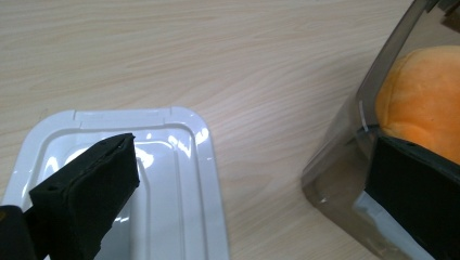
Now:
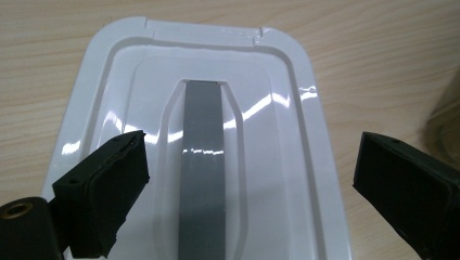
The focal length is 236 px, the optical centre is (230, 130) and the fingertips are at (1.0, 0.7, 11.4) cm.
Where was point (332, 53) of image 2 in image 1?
[234, 118]
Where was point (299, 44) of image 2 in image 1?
[201, 118]
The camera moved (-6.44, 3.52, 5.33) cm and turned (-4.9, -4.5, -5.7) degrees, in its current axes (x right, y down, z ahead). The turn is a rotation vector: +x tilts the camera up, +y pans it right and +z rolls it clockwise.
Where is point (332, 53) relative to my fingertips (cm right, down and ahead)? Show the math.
Same point in image 1: (234, 118)
Lens distortion: small
With the camera's turn undone = (234, 118) rotated by (4.9, 4.5, 5.7) degrees = (255, 99)
Parallax in x = 255 - 332 = -77 px
Pixels from centre = 255 - 230 = 25 px
Depth = (focal length * move right - pixels from centre * move ahead) / parallax = (236 * (-6.44) - 25 * 5.33) / (-77) = (-1519.84 - 133.25) / (-77) = -1653.09 / (-77) = 21.5 cm
Right of the camera = (x - centre x) * depth / focal length = (332 - 230) * 21.5 / 236 = 9.3 cm
Down from the camera = (y - centre y) * depth / focal length = (53 - 130) * 21.5 / 236 = -7.0 cm
From the fingertips = (right, down, depth) - fingertips = (9.3, -7.0, 21.5) - (1.0, 0.7, 11.4) = (8.3, -7.7, 10.1) cm
Is that point where the fingertips would close? no
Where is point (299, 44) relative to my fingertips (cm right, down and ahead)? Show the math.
Same point in image 1: (201, 118)
Lens distortion: small
With the camera's turn undone = (201, 118) rotated by (4.9, 4.5, 5.7) degrees = (222, 96)
Parallax in x = 222 - 299 = -77 px
Pixels from centre = 222 - 230 = -8 px
Depth = (focal length * move right - pixels from centre * move ahead) / parallax = (236 * (-6.44) - (-8) * 5.33) / (-77) = (-1519.84 - (-42.64)) / (-77) = -1477.2 / (-77) = 19.2 cm
Right of the camera = (x - centre x) * depth / focal length = (299 - 230) * 19.2 / 236 = 5.6 cm
Down from the camera = (y - centre y) * depth / focal length = (44 - 130) * 19.2 / 236 = -7.0 cm
From the fingertips = (right, down, depth) - fingertips = (5.6, -7.0, 19.2) - (1.0, 0.7, 11.4) = (4.6, -7.7, 7.8) cm
Is that point where the fingertips would close? no
